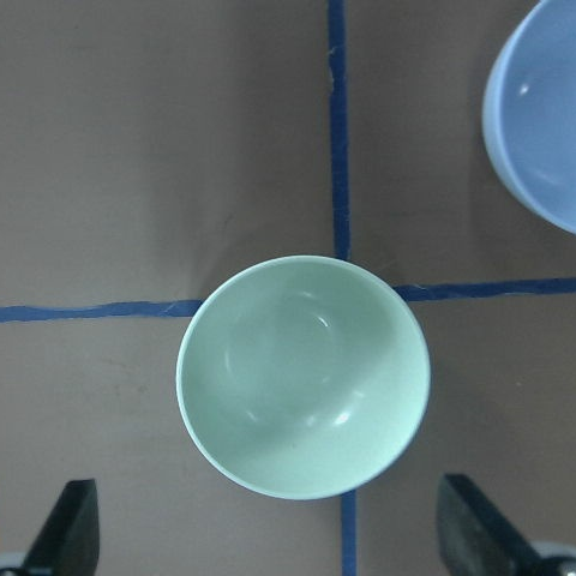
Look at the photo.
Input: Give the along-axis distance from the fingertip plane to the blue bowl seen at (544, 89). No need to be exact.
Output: 173 mm
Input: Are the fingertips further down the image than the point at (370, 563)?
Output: no
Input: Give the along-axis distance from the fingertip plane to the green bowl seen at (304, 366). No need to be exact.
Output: 182 mm
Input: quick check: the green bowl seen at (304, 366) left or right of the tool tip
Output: right
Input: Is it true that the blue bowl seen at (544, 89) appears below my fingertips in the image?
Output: no
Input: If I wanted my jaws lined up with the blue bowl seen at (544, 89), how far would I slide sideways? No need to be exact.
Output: 169 mm right
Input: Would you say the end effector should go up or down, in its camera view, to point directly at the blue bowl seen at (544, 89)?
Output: up
